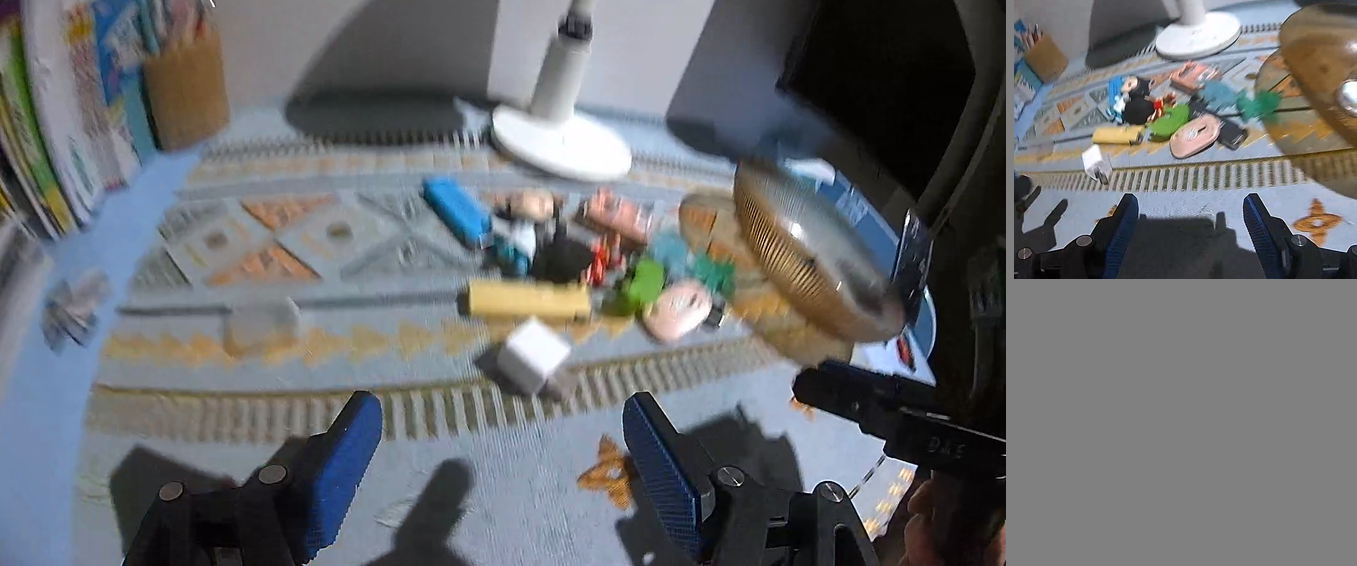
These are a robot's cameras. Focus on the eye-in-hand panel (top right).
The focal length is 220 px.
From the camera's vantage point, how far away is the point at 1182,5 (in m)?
0.336

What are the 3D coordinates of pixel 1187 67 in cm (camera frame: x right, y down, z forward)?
(0.2, -10.0, 28.6)

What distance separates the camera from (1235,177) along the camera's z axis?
0.197 m

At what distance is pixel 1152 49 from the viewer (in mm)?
394

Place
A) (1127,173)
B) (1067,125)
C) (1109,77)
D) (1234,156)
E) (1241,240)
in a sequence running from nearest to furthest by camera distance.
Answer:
1. (1241,240)
2. (1234,156)
3. (1127,173)
4. (1067,125)
5. (1109,77)

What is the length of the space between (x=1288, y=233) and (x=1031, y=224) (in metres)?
0.326

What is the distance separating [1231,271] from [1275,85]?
213mm

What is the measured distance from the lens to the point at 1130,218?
3.95 inches

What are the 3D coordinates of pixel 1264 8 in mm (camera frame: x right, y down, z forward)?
(162, -270, 364)

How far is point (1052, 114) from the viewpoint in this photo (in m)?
0.387

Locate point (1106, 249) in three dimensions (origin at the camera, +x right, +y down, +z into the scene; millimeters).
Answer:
(-30, 41, 70)

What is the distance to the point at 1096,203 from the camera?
228mm

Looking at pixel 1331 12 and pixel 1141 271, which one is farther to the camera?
pixel 1331 12

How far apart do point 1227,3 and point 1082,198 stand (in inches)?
17.52

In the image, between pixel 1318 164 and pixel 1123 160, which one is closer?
pixel 1318 164

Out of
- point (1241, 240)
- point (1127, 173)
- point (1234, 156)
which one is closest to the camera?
point (1241, 240)

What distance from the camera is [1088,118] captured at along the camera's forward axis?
32.8 centimetres

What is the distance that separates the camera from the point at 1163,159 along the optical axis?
0.769ft

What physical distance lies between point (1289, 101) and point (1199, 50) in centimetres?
16.0

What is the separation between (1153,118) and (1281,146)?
0.509 ft

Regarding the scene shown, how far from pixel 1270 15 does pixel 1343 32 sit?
0.167 m

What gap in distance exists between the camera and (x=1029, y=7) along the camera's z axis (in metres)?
0.379

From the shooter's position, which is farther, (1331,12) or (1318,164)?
(1331,12)
